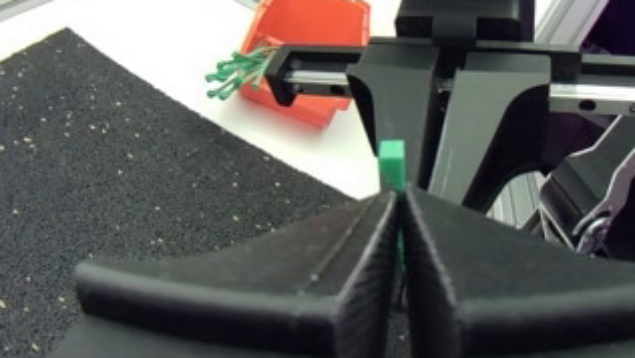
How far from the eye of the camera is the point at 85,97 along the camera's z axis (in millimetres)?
435

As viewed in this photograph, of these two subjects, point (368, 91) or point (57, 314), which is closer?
point (368, 91)

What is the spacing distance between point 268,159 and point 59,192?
8.91 inches

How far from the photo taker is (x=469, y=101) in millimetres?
133

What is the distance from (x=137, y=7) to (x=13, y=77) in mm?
284

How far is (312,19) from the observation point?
0.678 meters

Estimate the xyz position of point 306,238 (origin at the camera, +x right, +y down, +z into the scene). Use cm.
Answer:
(-0.2, 1.0, 7.3)

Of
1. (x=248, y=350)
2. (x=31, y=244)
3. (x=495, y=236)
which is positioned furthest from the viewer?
(x=31, y=244)

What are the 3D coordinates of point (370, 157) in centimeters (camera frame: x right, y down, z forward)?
(7.0, -2.7, 59.6)

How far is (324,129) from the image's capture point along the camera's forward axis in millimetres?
603

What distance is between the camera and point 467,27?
0.144 metres

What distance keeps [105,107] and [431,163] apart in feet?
1.317

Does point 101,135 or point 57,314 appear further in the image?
point 101,135

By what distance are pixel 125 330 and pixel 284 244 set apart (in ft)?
0.097

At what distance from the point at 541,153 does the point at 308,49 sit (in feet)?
0.347

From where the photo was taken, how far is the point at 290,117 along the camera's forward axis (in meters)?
0.589

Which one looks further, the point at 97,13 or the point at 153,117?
the point at 97,13

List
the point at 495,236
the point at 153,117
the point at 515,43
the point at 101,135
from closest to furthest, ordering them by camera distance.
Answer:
the point at 495,236, the point at 515,43, the point at 101,135, the point at 153,117

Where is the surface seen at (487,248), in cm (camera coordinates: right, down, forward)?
(2.4, 1.1, 6.4)

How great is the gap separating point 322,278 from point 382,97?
0.102 metres

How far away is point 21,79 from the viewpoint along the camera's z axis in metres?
0.404

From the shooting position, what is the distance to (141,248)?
0.350 meters

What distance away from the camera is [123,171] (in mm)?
396
